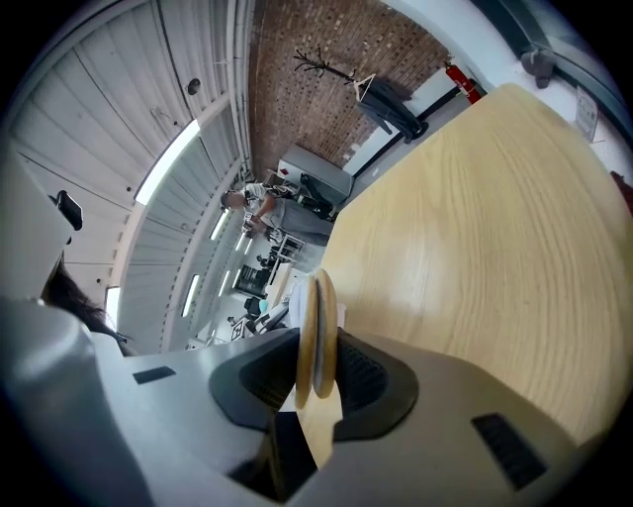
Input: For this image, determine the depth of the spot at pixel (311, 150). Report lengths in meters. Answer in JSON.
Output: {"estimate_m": 2.686}
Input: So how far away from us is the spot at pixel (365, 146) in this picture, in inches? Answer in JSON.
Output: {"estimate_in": 85.9}
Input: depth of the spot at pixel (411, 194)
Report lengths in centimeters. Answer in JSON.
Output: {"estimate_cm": 22.2}
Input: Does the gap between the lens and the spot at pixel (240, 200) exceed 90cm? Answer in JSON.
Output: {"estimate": true}
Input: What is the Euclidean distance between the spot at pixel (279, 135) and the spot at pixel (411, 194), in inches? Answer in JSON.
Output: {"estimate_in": 133.7}
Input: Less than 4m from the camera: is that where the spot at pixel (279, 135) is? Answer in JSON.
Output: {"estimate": true}
